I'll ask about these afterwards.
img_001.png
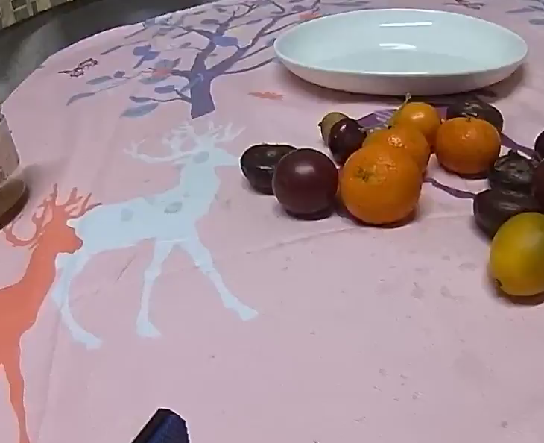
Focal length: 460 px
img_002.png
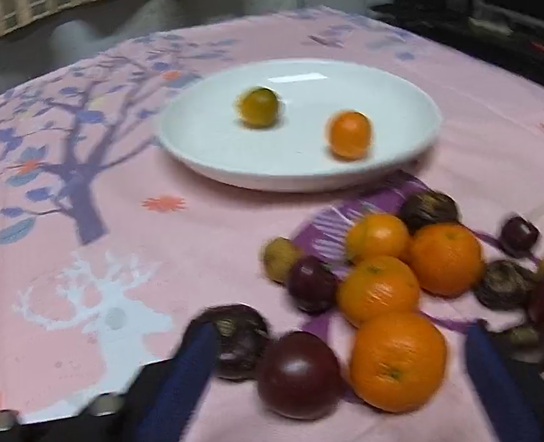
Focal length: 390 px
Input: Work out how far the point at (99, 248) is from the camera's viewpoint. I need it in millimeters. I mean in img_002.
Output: 262
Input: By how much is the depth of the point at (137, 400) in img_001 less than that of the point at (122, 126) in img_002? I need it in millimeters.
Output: 217
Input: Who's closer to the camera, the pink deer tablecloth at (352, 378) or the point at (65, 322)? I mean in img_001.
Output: pink deer tablecloth at (352, 378)
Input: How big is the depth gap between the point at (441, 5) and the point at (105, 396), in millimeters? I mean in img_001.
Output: 446
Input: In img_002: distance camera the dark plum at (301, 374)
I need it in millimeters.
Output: 152
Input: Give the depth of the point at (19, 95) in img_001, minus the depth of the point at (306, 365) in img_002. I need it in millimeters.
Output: 470
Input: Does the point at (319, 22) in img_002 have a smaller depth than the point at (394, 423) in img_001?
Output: No
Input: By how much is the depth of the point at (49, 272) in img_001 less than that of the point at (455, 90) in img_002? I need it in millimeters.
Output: 142
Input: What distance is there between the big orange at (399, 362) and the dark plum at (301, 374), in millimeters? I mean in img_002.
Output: 40
